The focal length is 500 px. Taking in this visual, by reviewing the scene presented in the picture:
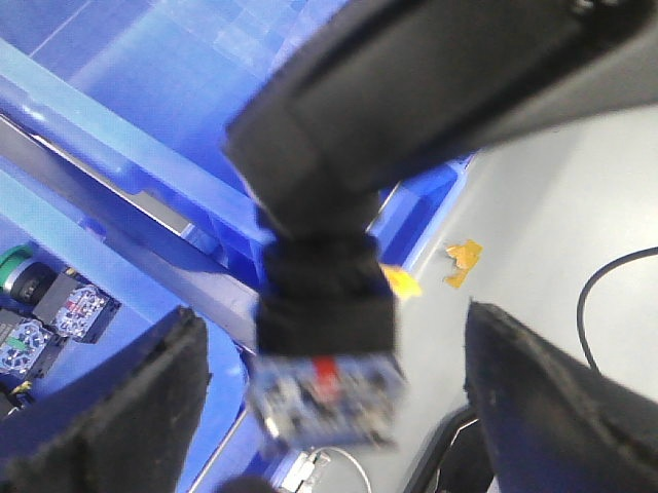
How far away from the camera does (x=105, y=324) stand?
1.160 ft

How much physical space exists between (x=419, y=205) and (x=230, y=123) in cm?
90.1

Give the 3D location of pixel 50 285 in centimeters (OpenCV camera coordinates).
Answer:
(-18.8, 4.1, 34.3)

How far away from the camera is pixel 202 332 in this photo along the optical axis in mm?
107

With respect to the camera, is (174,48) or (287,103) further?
(174,48)

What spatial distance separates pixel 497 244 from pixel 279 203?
1.188 meters

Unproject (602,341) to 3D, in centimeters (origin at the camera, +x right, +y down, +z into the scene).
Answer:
(61.1, 26.4, 113.8)

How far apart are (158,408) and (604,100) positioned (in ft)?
0.298

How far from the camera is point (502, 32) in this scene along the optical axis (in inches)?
3.30

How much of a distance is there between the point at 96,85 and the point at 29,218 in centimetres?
23.2

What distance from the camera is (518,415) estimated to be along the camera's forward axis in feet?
0.305

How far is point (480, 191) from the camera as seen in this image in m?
1.267

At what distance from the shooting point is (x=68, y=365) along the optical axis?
0.351 m

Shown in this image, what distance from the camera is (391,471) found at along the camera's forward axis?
102.0cm

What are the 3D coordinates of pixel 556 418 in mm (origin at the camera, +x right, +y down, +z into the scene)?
(36, 31, 81)

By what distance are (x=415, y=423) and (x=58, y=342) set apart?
2.868 feet

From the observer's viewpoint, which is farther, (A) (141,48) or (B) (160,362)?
(A) (141,48)

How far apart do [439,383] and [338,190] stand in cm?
108.4

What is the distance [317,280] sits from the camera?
116 millimetres

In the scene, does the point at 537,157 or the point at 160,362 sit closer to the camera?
the point at 160,362

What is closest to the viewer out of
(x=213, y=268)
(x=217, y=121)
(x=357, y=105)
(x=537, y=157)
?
(x=357, y=105)

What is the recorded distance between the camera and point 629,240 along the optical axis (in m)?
1.218

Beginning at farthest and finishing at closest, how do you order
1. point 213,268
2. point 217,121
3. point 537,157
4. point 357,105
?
point 537,157 → point 217,121 → point 213,268 → point 357,105
